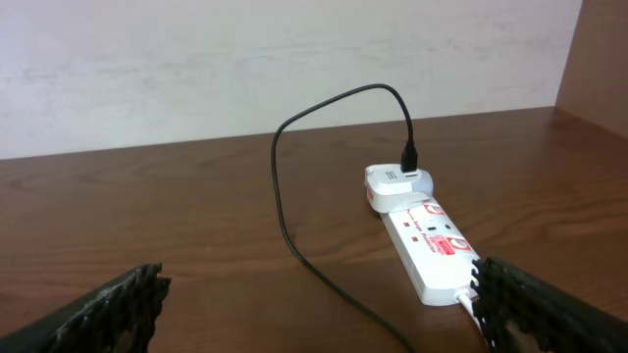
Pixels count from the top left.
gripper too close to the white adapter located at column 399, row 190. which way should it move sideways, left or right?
left
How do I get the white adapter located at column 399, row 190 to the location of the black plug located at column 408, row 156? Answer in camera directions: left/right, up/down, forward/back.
right 0.5in / up 1.5in / forward 0.4in
